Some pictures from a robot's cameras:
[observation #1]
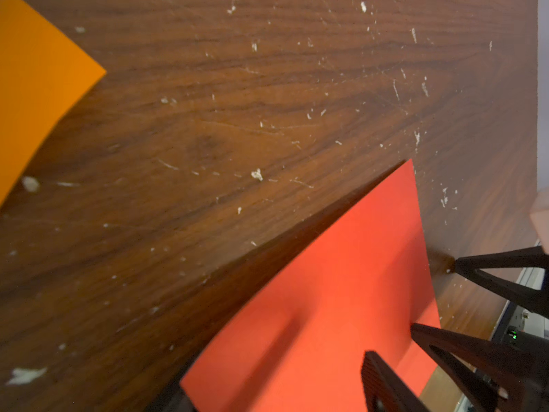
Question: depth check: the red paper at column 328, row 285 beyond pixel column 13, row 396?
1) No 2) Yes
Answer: 2)

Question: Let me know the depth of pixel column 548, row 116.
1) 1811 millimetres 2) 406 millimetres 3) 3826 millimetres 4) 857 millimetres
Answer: 2)

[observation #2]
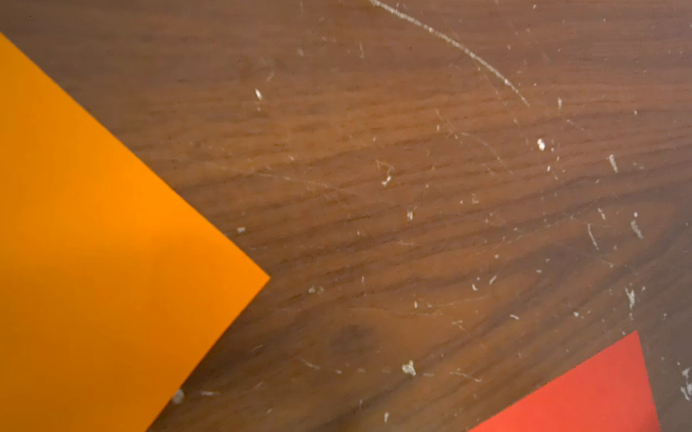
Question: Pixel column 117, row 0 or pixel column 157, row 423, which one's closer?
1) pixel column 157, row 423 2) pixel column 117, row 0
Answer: 1)

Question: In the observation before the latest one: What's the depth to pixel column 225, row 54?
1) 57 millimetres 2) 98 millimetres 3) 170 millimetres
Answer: 2)

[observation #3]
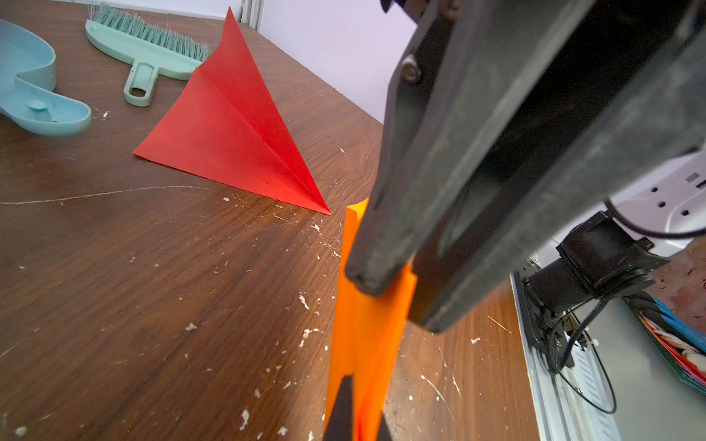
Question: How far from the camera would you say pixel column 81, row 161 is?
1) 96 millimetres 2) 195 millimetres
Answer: 2)

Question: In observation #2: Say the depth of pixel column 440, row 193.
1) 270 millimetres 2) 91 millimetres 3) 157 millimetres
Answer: 3)

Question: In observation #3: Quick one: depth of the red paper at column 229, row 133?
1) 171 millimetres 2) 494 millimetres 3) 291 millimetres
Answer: 3)

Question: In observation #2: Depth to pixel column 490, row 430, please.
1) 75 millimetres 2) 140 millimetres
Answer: 2)

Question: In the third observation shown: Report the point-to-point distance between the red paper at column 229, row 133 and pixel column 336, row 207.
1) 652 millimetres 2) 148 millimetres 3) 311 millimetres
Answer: 2)

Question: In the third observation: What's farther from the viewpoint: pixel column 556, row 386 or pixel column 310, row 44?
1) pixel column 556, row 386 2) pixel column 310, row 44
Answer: 2)

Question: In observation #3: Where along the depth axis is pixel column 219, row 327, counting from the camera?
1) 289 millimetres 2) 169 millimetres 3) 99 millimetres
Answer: 2)

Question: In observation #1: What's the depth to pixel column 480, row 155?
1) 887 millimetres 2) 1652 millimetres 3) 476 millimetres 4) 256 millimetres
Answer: 4)

